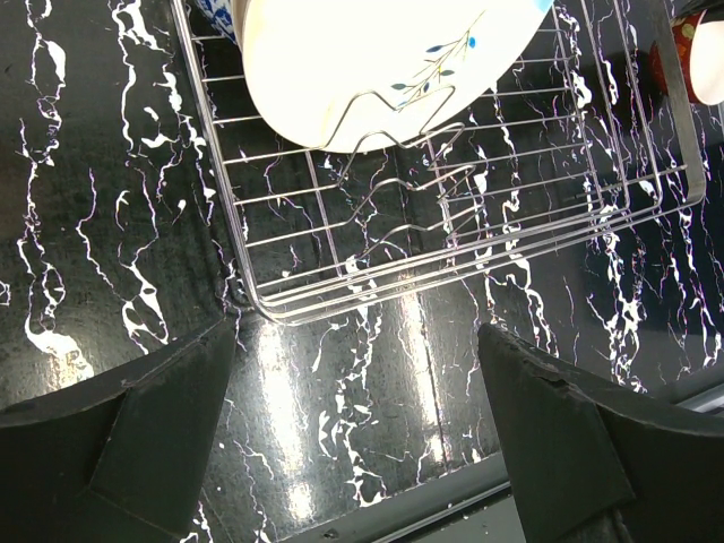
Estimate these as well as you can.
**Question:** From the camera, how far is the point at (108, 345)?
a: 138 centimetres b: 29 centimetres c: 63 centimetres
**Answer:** b: 29 centimetres

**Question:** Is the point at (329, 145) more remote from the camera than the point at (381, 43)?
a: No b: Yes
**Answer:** b: Yes

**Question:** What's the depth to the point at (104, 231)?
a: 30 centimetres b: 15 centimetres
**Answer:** a: 30 centimetres

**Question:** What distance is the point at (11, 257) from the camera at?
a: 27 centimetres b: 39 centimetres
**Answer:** a: 27 centimetres

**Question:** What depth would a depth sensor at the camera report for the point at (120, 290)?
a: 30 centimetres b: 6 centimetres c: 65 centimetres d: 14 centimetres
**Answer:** a: 30 centimetres

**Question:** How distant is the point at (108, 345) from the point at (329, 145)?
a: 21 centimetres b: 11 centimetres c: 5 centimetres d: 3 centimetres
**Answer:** a: 21 centimetres

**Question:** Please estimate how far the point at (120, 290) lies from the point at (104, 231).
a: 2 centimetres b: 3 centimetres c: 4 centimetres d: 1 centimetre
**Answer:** c: 4 centimetres

